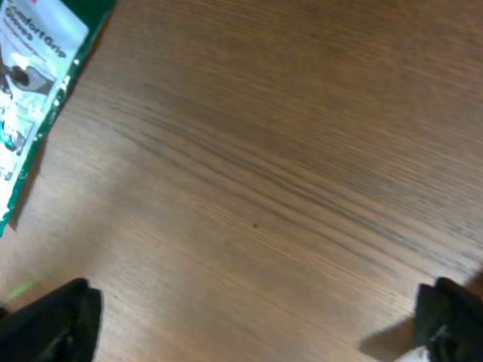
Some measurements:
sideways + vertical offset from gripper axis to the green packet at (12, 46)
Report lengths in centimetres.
Shift 16.3 centimeters to the left and 6.2 centimeters up.

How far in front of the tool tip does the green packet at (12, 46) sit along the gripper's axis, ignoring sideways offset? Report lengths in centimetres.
About 17.6 centimeters along the axis.

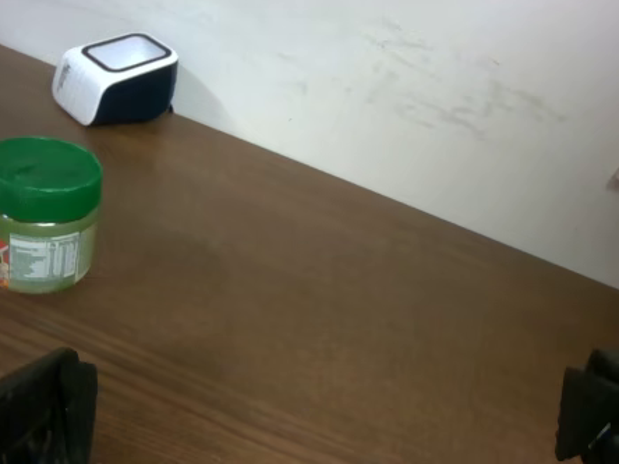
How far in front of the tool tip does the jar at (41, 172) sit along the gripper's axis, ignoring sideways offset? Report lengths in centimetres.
About 18.1 centimeters along the axis.

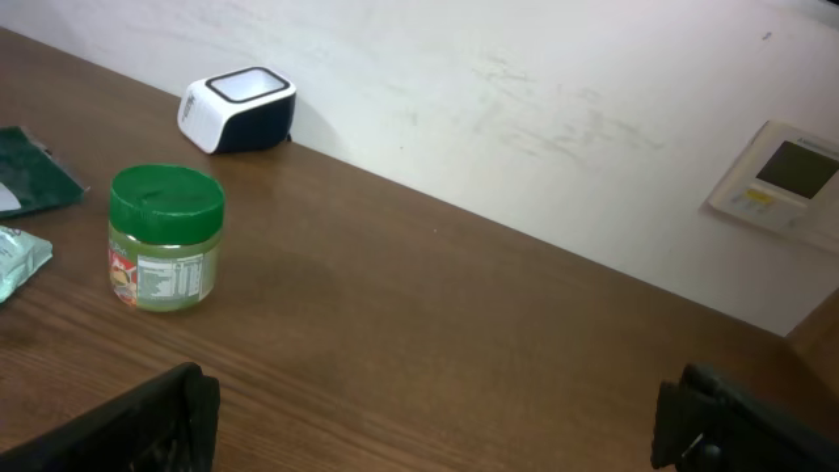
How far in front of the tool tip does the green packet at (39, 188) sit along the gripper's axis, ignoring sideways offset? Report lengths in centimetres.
About 25.7 centimeters along the axis.

